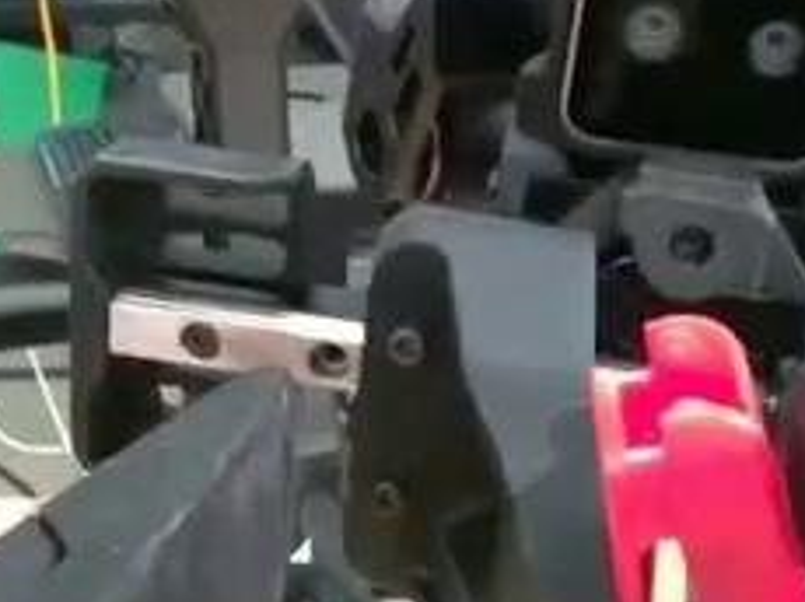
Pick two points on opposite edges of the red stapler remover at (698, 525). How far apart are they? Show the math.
True size ≈ 1.7 cm
Opposite edges: (605, 536), (790, 516)
Size in the image = √((790 − 605)² + (536 − 516)²) = 186 px
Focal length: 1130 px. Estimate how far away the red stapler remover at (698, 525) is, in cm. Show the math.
Distance = focal length × true size ÷ size in the image = 1130 × 1.7 ÷ 186 = 10.3 cm
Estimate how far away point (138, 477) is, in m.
0.080
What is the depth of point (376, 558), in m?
0.163
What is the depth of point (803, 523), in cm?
10.1
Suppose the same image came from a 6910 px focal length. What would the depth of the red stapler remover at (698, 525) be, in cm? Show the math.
Distance = focal length × true size ÷ size in the image = 6910 × 1.7 ÷ 186 = 63.2 cm
